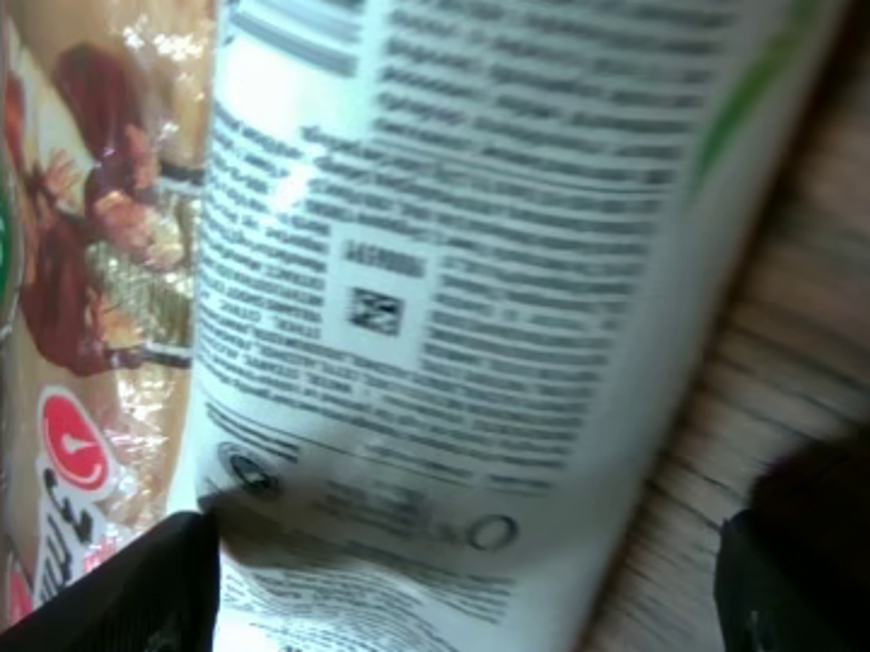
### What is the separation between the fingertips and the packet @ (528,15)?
66 mm.

